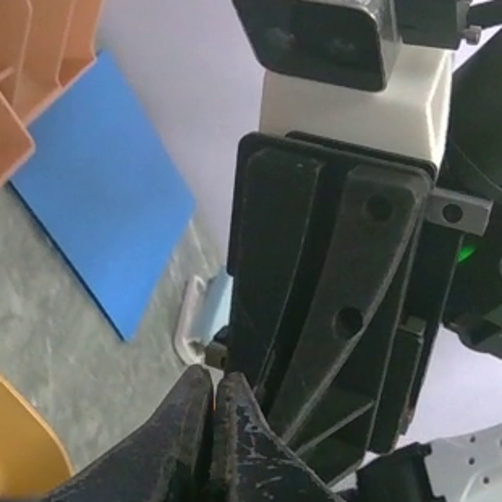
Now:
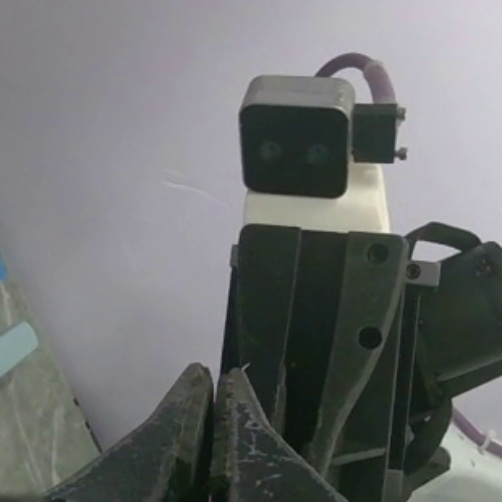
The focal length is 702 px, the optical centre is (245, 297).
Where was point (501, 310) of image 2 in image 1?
moved
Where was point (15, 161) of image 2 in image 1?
[170, 55]
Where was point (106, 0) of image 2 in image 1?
out of view
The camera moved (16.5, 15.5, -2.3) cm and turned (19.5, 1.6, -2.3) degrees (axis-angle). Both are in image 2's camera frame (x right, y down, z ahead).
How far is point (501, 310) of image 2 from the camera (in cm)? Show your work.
Match in image 1: it moved, so can't triangulate
Depth by eye ≈ 32.0 cm
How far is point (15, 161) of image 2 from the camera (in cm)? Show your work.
Match in image 1: (170, 55)
Lens distortion: small
Corrected for the turn = (170, 55) rotated by (-19.5, -1.6, 2.3) degrees = (159, 299)
Parallax in x = 159 − 15 = 144 px
Pixels from centre = 159 − 245 = -86 px
Depth = (focal length × move right − pixels from centre × move ahead) ÷ parallax = (702 × 16.5 − (-86) × (-2.3)) ÷ 144 = (11583 − 197.8) ÷ 144 = 11385.2 ÷ 144 = 79.1 cm
